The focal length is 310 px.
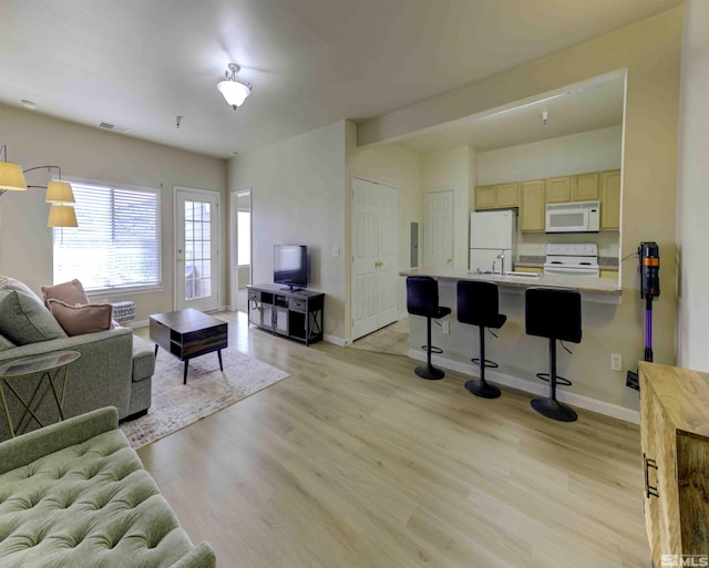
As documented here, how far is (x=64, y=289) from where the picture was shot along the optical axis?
3.12m

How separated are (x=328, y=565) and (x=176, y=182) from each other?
5797 mm

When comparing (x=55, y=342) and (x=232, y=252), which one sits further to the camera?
(x=232, y=252)

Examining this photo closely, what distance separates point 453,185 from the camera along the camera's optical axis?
17.9ft

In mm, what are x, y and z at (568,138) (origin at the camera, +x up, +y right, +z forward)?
(2231, 3295, 4840)

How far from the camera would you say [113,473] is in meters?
1.20

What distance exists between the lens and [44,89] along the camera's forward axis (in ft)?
10.8

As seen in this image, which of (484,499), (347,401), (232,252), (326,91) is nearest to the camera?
(484,499)

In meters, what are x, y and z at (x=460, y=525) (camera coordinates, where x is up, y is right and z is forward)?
(-1.18, 0.52, 1.54)

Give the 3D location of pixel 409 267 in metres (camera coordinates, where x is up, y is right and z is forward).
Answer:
(0.30, 1.00, 5.76)

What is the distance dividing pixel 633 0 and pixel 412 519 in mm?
3466

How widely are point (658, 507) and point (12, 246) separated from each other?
6.06 m

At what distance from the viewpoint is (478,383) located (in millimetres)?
2961

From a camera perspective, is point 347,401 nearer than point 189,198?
Yes

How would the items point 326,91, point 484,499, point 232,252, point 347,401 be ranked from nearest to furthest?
1. point 484,499
2. point 347,401
3. point 326,91
4. point 232,252

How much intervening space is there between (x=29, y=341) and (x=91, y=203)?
3395 mm

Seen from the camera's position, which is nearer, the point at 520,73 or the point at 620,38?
the point at 620,38

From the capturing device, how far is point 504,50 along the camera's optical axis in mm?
2580

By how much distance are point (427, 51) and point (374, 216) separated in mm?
2305

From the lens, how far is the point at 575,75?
2.56m

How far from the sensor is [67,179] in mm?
4227

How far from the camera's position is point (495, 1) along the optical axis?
6.79ft

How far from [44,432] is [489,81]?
4005 mm
